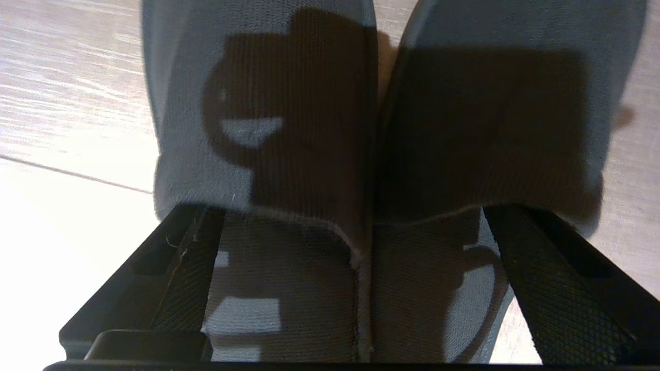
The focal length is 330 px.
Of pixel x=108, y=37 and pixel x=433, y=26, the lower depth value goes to pixel x=433, y=26.
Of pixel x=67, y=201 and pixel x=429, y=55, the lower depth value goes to pixel x=429, y=55.
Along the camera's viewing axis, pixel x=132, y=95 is 15.3 centimetres out.
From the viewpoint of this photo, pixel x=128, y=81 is 15.2 centimetres away.
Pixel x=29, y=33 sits 14.7 centimetres from the camera.
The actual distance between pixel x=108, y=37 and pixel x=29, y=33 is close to 3.4 centimetres.
